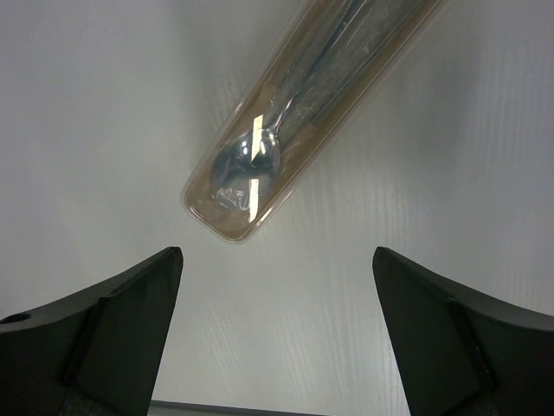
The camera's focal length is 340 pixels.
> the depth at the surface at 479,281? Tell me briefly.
The surface at 479,281 is at a depth of 211 millimeters.
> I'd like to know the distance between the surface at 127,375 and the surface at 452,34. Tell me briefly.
Straight-line distance, the surface at 127,375 to the surface at 452,34: 191 millimeters.
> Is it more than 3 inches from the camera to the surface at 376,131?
yes
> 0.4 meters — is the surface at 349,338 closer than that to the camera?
yes
